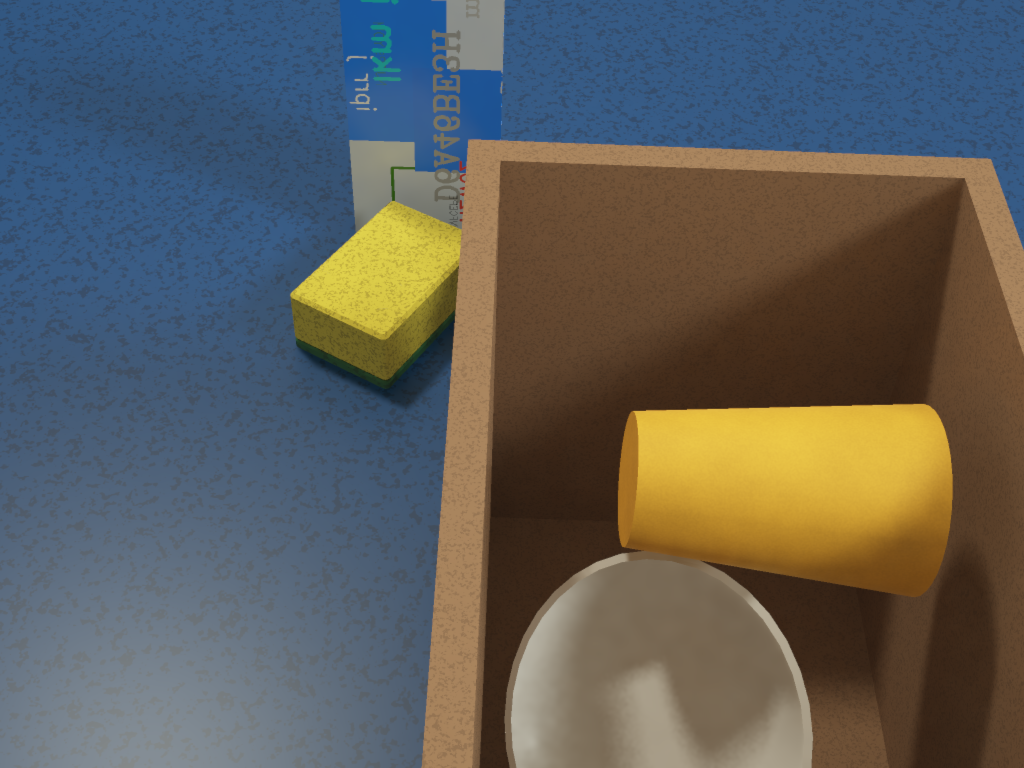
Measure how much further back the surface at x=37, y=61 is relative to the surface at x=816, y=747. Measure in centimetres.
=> The offset in depth of the surface at x=37, y=61 relative to the surface at x=816, y=747 is 34.4 cm.
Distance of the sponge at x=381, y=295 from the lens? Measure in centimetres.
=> The sponge at x=381, y=295 lies at roughly 72.1 cm from the camera.
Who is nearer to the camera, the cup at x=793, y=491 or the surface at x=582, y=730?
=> Of the cup at x=793, y=491 and the surface at x=582, y=730, the shallower in depth is the cup at x=793, y=491.
